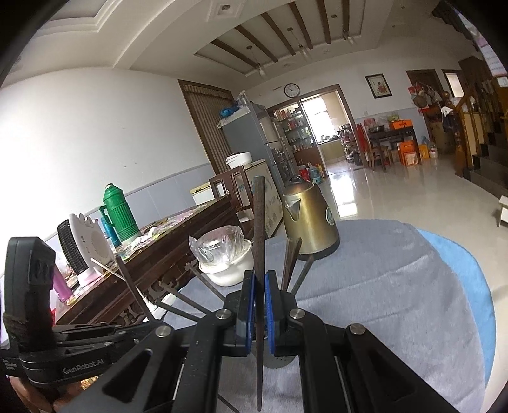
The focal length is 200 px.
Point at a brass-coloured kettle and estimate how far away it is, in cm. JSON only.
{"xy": [309, 220], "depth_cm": 50.7}
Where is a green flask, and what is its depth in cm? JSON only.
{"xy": [122, 220], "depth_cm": 85.4}
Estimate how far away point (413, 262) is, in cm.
34.0
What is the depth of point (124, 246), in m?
0.81
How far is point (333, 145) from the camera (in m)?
4.13
